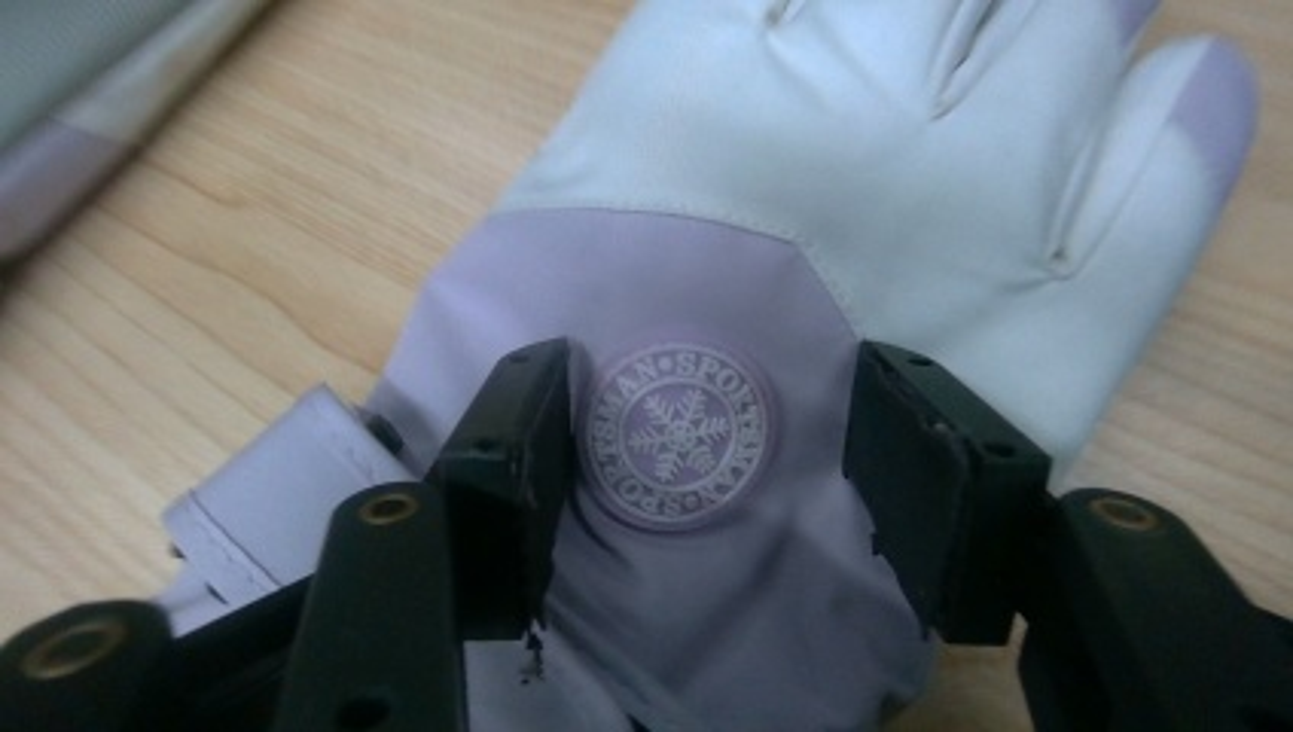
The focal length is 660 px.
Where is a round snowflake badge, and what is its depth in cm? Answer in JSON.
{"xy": [675, 419], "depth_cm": 9.3}
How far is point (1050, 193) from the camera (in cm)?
9.4
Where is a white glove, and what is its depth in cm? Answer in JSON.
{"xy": [834, 172], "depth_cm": 9.9}
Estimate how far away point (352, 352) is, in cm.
14.0
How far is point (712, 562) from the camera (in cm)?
8.9
